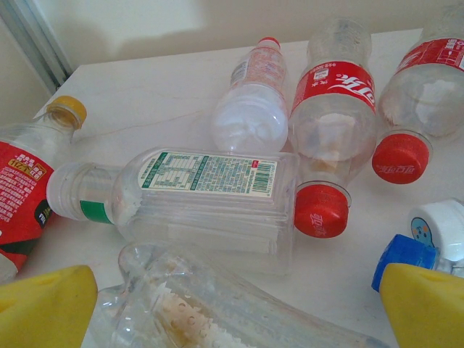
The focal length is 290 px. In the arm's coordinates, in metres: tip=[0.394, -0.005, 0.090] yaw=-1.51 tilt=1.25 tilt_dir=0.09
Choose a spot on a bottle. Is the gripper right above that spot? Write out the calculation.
Bottle: pixel (332, 117)
Where the gripper would land: (252, 344)
Error right in the image ≈ 0.061 m
Error up in the image ≈ 0.115 m
Image right, in the arm's axes = (cos(yaw), sin(yaw)) = (cos(-1.51), sin(-1.51)) = (0.061, -0.998)
Image up, in the arm's axes = (-sin(yaw), cos(yaw)) = (0.998, 0.061)
Move = error right · image right + error up · image up = 0.061 · (0.061, -0.998) + 0.115 · (0.998, 0.061) = (0.118, -0.054) m
Goal = tip + move = (0.394, -0.005) + (0.118, -0.054) = (0.512, -0.059) m
Length of the move = √(0.118² + (-0.054)²) = 0.130 m
Lined up (within 0.02 m)? 0.130 ≥ 0.02, so no
